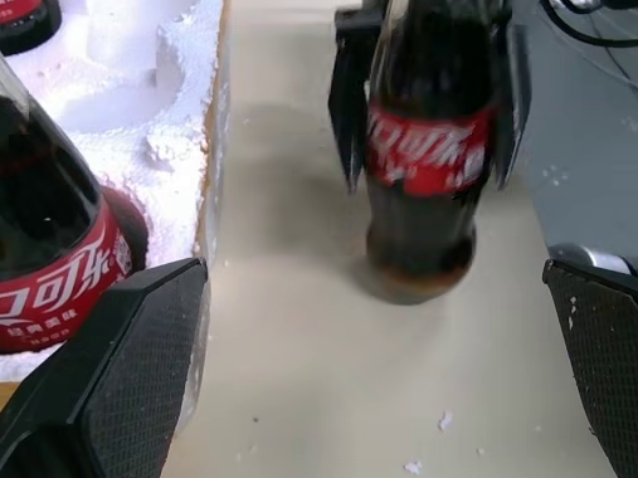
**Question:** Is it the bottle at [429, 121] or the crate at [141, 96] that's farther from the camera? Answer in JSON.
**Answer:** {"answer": "crate"}

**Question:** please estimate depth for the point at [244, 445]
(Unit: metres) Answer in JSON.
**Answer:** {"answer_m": 0.209}

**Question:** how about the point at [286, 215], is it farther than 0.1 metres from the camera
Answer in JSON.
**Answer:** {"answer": true}

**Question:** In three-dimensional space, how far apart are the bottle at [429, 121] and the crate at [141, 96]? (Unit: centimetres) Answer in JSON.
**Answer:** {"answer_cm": 13.5}

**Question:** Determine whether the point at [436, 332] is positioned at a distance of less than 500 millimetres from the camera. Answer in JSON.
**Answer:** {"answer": true}

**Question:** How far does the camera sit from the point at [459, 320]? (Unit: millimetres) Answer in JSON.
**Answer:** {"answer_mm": 257}

